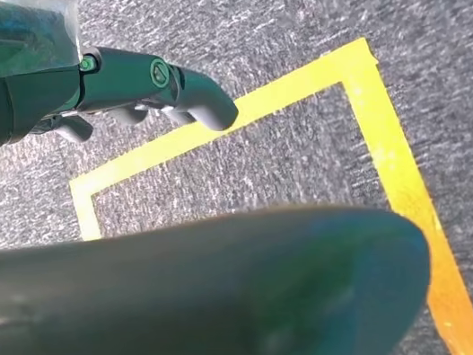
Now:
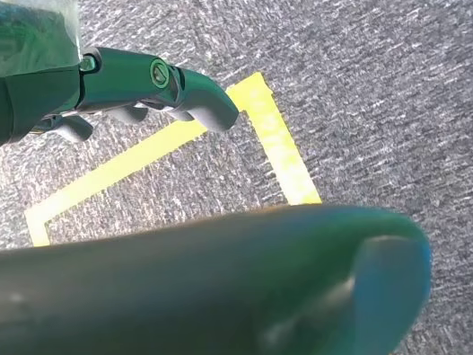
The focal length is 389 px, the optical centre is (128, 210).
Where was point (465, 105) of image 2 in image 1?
out of view
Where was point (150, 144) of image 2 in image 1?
hidden
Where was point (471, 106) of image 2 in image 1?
out of view
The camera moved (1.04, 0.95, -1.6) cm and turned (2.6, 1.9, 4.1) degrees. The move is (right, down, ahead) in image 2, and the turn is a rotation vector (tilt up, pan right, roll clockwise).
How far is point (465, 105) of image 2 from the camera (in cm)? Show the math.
Same point in image 1: out of view, so can't triangulate
Depth ~ 38.3 cm
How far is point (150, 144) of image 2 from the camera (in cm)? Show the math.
Same point in image 1: hidden, so can't triangulate
Depth ~ 55.2 cm
